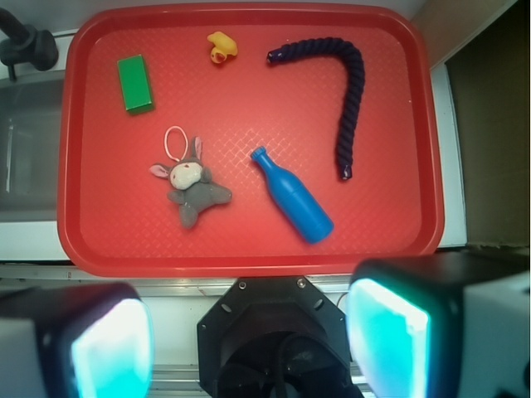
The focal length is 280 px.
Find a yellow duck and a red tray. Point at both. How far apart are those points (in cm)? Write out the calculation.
Yellow duck: pixel (221, 47), depth ≈ 29.8 cm
Red tray: pixel (92, 224), depth ≈ 29.2 cm
Gap in the image plane ≈ 24.1 cm
Depth gap = 29.8 - 29.2 = 0.6 cm
Distance = √(gap in the image plane² + depth gap²) = √(24.1² + 0.6²) = 24.1 cm
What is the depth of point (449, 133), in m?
0.310
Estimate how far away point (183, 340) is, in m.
0.293
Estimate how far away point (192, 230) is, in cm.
29.4
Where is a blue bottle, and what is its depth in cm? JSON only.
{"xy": [293, 197], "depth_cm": 28.0}
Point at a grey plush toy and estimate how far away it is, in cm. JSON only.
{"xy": [192, 187], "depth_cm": 28.5}
